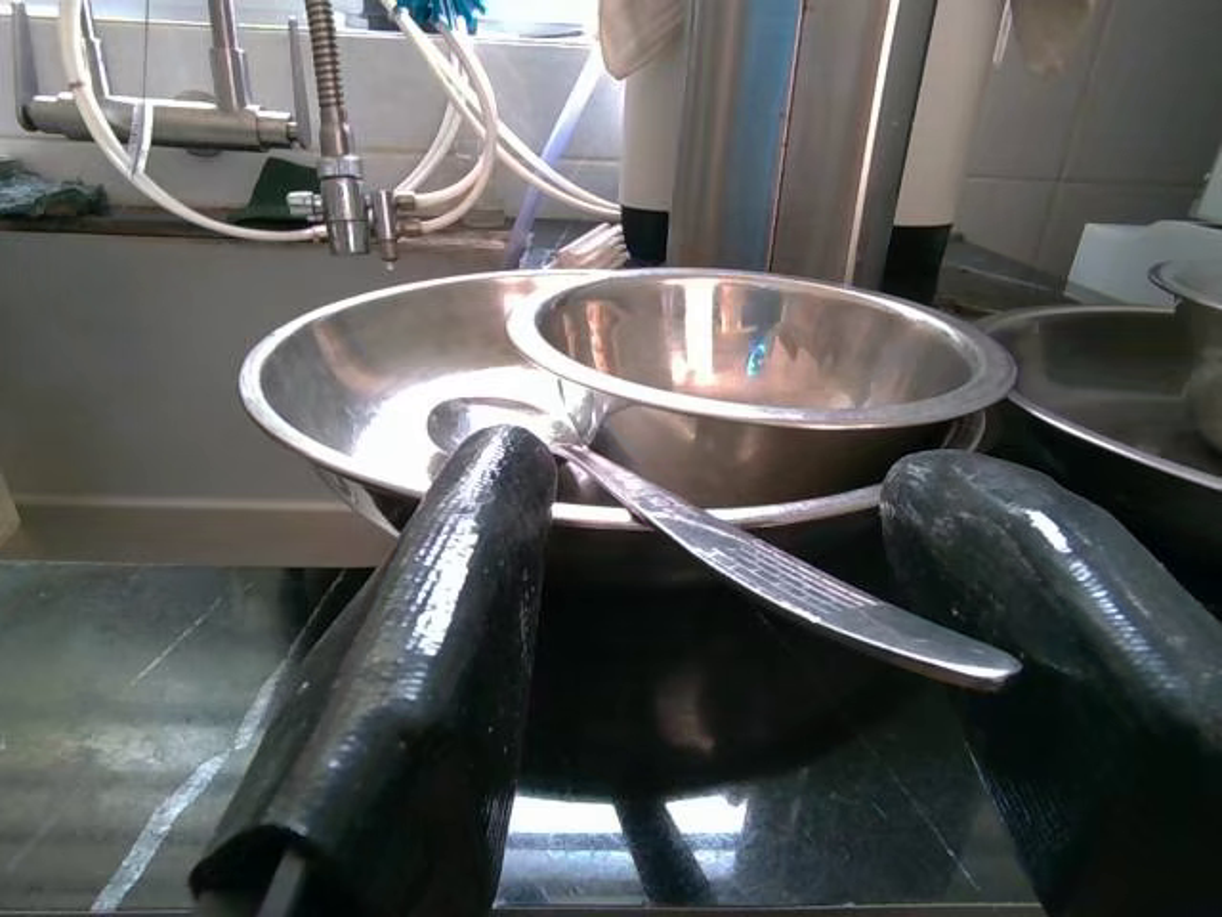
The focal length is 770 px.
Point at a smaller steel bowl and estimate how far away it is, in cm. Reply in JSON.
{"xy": [774, 390], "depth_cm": 22.7}
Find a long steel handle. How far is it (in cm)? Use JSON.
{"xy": [833, 606], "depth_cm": 8.3}
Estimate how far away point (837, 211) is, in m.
0.350
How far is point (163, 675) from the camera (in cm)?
13.6
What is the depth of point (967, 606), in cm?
7.5
